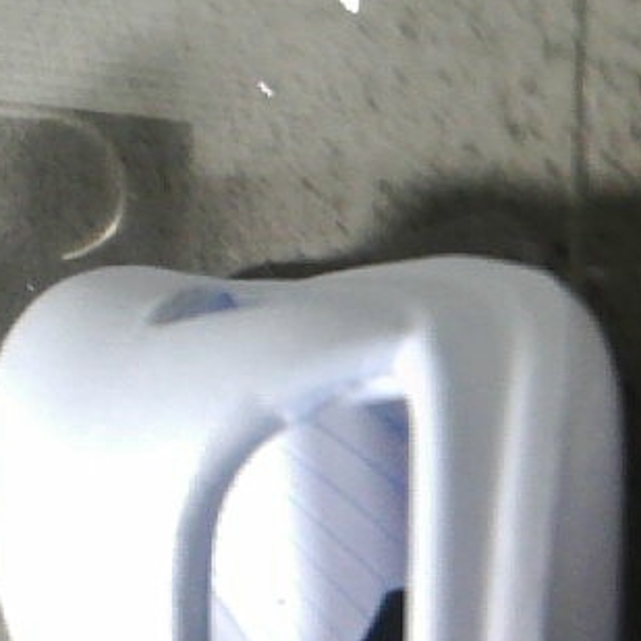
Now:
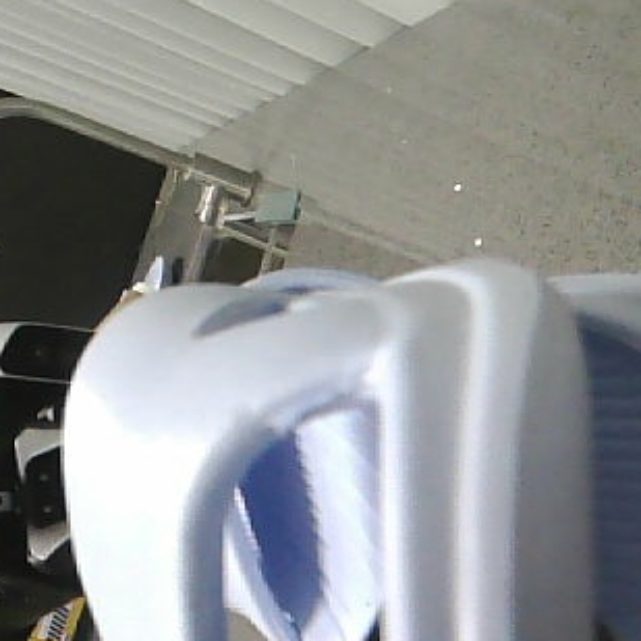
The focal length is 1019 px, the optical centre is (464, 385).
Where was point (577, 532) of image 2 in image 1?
moved
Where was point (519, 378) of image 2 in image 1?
moved
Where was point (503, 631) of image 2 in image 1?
moved
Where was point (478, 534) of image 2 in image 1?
moved
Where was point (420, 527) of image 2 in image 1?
moved
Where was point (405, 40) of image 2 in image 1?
out of view
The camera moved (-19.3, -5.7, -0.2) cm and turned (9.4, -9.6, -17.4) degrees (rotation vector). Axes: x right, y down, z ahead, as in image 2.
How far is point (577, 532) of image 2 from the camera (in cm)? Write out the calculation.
In image 1: it moved, so can't triangulate
Estimated depth ≈ 8.8 cm
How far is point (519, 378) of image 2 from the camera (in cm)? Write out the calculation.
In image 1: it moved, so can't triangulate
Estimated depth ≈ 8.9 cm
